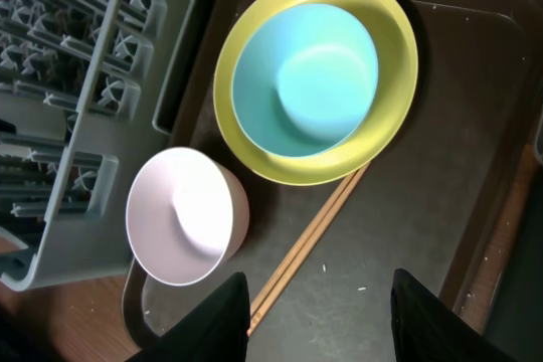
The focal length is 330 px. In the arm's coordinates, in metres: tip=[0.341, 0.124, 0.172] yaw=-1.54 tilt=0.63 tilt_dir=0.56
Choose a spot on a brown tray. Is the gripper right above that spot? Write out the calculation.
Brown tray: at (415, 217)
Spot straight below the gripper: (391, 244)
Error right in the image ≈ 0.019 m
Error up in the image ≈ 0.021 m
Image right, in the arm's axes = (cos(yaw), sin(yaw)) = (cos(-1.54), sin(-1.54)) = (0.031, -1.000)
Image up, in the arm's axes = (-sin(yaw), cos(yaw)) = (1.000, 0.031)
Move = error right × image right + error up × image up = 0.019 × (0.031, -1.000) + 0.021 × (1.000, 0.031) = (0.022, -0.018) m
New position = tip + move = (0.341, 0.124) + (0.022, -0.018) = (0.363, 0.106) m
Length of the move = √(0.022² + (-0.018)²) = 0.028 m
Lined up (within 0.02 m)? 0.028 ≥ 0.02, so no
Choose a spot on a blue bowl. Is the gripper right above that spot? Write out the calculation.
Blue bowl: at (307, 73)
Spot straight below the gripper: (391, 244)
Error right in the image ≈ -0.070 m
Error up in the image ≈ 0.149 m
Image right, in the arm's axes = (cos(yaw), sin(yaw)) = (cos(-1.54), sin(-1.54)) = (0.031, -1.000)
Image up, in the arm's axes = (-sin(yaw), cos(yaw)) = (1.000, 0.031)
Move = error right × image right + error up × image up = -0.070 × (0.031, -1.000) + 0.149 × (1.000, 0.031) = (0.147, 0.075) m
New position = tip + move = (0.341, 0.124) + (0.147, 0.075) = (0.488, 0.199) m
Length of the move = √(0.147² + 0.075²) = 0.165 m
Lined up (within 0.02 m)? 0.165 ≥ 0.02, so no
